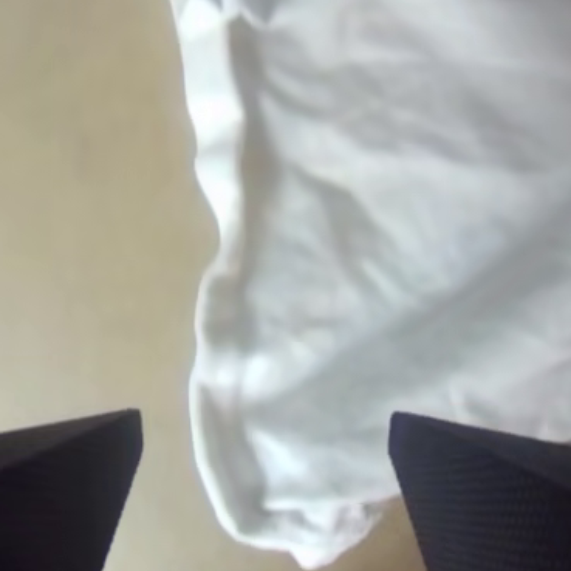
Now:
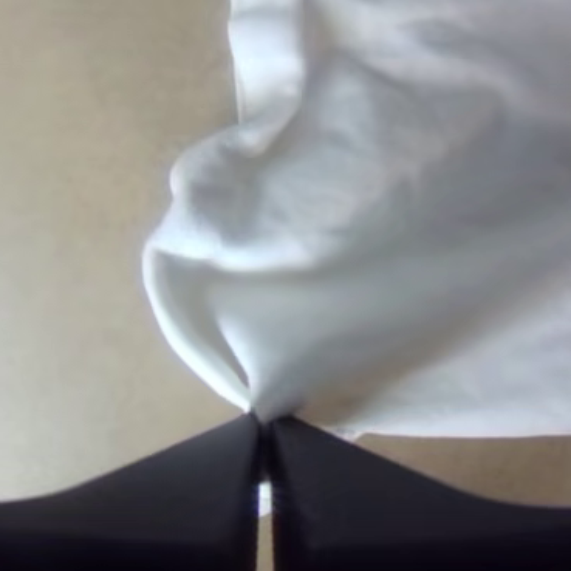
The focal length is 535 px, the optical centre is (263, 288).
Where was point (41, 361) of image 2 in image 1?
hidden
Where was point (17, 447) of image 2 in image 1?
hidden
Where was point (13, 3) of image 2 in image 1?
[31, 167]
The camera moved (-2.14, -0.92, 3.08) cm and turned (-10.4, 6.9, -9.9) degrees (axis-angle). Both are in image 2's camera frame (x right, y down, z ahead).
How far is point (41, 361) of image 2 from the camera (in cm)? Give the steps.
Match in image 1: hidden, so can't triangulate
Estimated depth ~ 13.9 cm
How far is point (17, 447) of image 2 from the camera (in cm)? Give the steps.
Match in image 1: hidden, so can't triangulate
Estimated depth ~ 14.3 cm
